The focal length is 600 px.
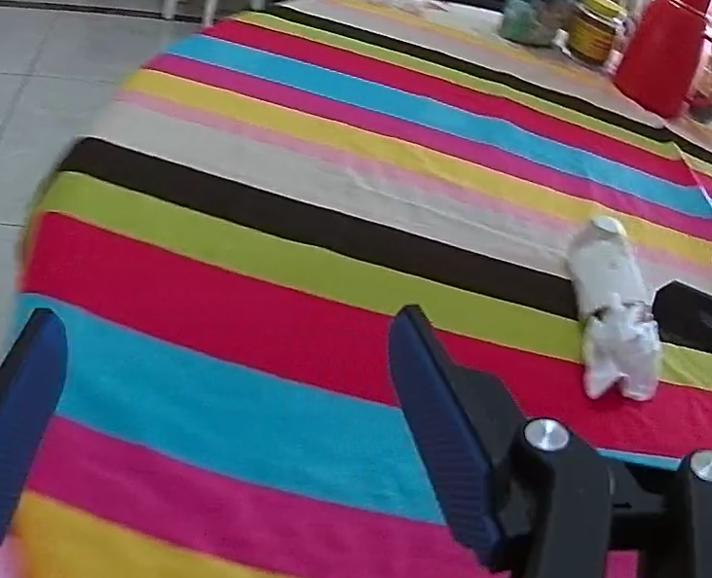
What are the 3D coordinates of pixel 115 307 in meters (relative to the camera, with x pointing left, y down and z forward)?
(0.129, 0.013, 0.308)

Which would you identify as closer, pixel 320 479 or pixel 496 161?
pixel 320 479

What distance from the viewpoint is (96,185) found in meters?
0.370

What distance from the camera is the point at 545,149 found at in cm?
60.8

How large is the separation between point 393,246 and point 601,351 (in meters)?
0.162

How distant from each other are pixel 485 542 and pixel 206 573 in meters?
0.187

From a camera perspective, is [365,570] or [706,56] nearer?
[365,570]

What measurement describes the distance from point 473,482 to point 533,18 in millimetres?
896

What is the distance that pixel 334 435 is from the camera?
0.298 m

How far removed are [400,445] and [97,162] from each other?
0.276 metres

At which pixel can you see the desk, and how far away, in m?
(327, 210), 0.425 m

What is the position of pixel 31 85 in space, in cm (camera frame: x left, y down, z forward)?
(108.8, -67.0, 172.6)

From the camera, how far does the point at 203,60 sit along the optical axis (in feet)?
1.754

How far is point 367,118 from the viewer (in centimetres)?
54.3

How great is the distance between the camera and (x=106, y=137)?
40.9 centimetres

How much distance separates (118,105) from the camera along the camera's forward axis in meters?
0.444

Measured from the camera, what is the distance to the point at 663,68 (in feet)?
2.595

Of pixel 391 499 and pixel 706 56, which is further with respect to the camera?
pixel 706 56
